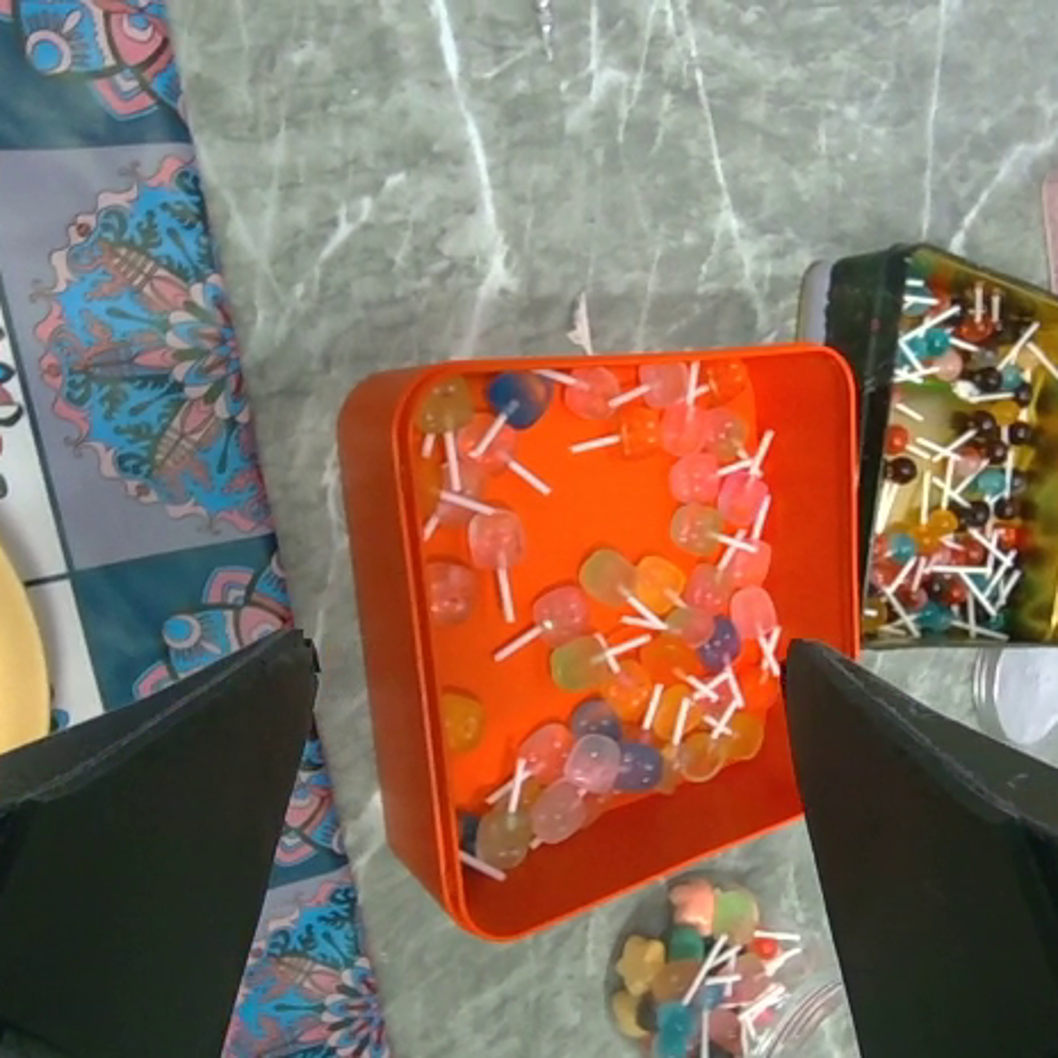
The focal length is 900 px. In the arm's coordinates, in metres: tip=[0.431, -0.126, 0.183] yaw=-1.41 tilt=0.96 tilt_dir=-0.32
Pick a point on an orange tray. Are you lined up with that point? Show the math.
Orange tray: pixel (609, 500)
Where the gripper would land if lowered vertically: (291, 576)
Offset right in the image: about 0.125 m
Offset up in the image: about 0.024 m
Image right, in the arm's axes = (cos(yaw), sin(yaw)) = (cos(-1.41), sin(-1.41)) = (0.160, -0.987)
Image up, in the arm's axes = (-sin(yaw), cos(yaw)) = (0.987, 0.160)
Move = offset right * image right + offset up * image up = 0.125 * (0.160, -0.987) + 0.024 * (0.987, 0.160) = (0.044, -0.120) m
New position = tip + move = (0.431, -0.126) + (0.044, -0.120) = (0.475, -0.246) m
Length of the move = sqrt(0.044^2 + (-0.120)^2) = 0.128 m
Lined up (within 0.02 m)? 0.128 >= 0.02, so no
